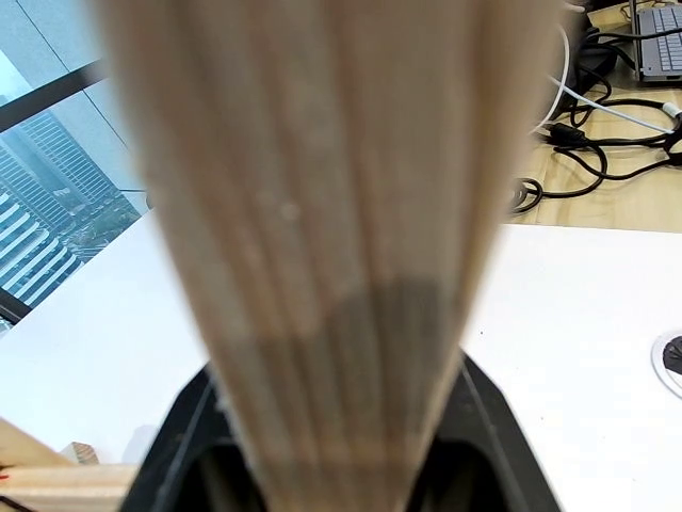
| measured depth of point column 670, row 127 | 35.2 cm. |
| distance camera to point column 621, row 108 | 40.2 cm. |
| line length point column 653, row 315 to point column 75, row 325 | 59.2 cm. |
| sensor-to-point column 75, row 325 distance | 41.6 cm. |
